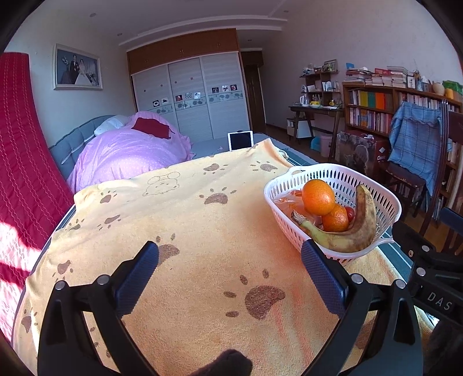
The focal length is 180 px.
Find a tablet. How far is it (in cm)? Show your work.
Position in the image: (242, 138)
Edge pixels: (228, 142), (253, 137)
Size in pixels = √((253 − 228)² + (142 − 137)²) = 25 px
Real size ≈ 22.4 cm
Distance from the camera = focal length × real size ÷ size in pixels = 180 × 22.4 ÷ 25 = 161.3 cm
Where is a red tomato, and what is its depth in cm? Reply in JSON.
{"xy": [351, 213], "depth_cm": 22.4}
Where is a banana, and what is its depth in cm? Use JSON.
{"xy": [357, 238], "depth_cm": 14.5}
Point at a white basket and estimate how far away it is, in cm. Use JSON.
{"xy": [343, 179], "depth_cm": 25.7}
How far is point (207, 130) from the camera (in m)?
3.678
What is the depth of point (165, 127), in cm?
191.3
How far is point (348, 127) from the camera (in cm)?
184.1
